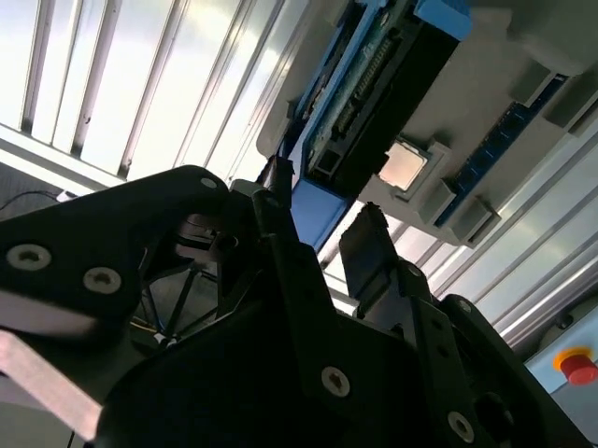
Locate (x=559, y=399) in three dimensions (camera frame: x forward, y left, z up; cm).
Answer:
(41.1, -29.4, -19.9)

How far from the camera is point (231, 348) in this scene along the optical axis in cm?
6.9

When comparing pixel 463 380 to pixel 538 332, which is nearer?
pixel 463 380

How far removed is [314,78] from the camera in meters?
0.25

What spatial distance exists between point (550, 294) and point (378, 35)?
364 mm

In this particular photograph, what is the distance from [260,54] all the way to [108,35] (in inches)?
4.26

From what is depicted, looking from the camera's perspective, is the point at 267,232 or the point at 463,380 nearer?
the point at 463,380

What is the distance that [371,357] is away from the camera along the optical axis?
0.264 feet

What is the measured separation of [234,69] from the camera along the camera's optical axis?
0.27 meters

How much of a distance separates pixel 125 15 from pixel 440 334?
0.28 metres

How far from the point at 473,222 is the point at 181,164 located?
24.6 centimetres

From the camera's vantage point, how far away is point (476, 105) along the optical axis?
26.9cm

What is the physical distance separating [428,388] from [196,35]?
0.27 m

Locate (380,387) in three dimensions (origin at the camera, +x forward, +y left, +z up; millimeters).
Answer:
(74, -17, -33)

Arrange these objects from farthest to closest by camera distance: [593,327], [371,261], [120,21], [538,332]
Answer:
1. [538,332]
2. [593,327]
3. [120,21]
4. [371,261]

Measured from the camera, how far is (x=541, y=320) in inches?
15.45

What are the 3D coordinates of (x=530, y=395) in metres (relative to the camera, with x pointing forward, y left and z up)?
(0.088, -0.056, -0.042)

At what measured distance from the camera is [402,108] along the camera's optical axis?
129mm

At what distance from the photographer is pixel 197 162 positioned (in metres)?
0.31

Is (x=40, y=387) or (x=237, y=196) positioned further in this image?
(x=237, y=196)

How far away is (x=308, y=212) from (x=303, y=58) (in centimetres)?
15.7

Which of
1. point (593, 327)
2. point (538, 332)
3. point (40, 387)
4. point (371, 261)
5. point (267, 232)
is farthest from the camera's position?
point (538, 332)

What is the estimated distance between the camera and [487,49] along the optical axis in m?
0.25
